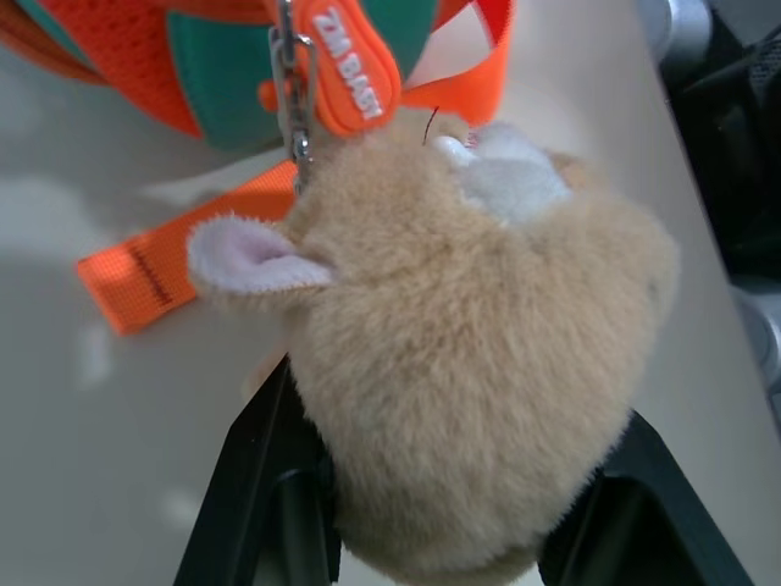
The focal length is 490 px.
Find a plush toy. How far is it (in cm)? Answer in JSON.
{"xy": [472, 299], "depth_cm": 5.9}
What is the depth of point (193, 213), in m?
0.144
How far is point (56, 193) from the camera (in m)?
0.145
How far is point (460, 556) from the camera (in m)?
0.060
